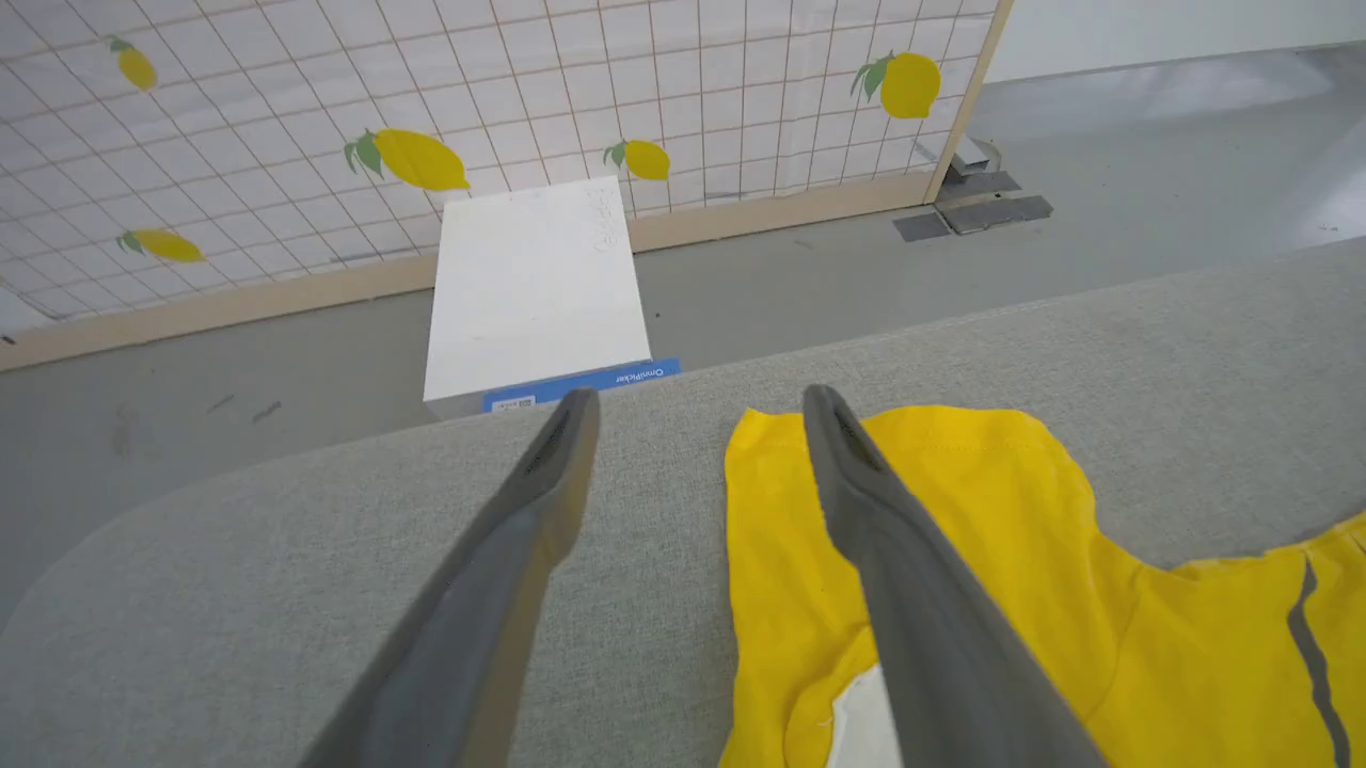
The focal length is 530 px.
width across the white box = 22.0 cm
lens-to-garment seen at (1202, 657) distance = 15.5 cm
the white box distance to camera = 54.9 cm
